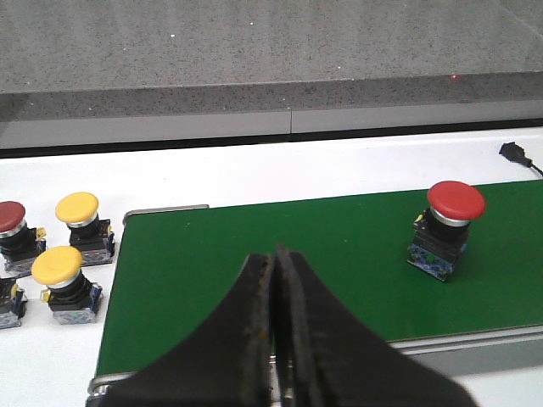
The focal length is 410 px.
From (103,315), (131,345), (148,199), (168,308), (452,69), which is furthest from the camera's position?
(452,69)

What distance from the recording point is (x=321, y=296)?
92 mm

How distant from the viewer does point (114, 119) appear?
0.55m

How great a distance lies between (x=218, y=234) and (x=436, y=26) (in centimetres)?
50.2

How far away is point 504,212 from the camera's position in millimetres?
387

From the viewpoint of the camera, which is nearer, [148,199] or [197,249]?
[197,249]

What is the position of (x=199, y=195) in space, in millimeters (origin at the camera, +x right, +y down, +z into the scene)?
(-89, 13, 509)

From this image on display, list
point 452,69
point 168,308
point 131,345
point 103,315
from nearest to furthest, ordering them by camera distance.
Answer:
point 131,345 → point 168,308 → point 103,315 → point 452,69

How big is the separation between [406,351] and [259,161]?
0.32 m

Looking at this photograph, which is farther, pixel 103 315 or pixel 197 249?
pixel 103 315

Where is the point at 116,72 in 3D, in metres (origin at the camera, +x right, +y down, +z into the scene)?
(-0.200, -0.144, 0.538)

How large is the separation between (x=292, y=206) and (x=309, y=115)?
21.2 cm

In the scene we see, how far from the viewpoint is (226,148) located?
578 millimetres

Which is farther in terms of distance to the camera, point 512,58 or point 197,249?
point 512,58

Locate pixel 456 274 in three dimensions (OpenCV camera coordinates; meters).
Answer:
(0.148, 0.072, 0.338)

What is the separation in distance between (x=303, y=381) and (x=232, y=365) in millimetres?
15

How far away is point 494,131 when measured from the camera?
1.979ft

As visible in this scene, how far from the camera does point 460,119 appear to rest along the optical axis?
23.99 inches

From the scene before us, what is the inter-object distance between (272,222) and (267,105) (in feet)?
0.70

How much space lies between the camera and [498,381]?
34.1 cm

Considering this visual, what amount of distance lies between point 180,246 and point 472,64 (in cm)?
44.6

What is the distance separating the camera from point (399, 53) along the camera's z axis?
22.79 inches

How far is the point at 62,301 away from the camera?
0.36 metres
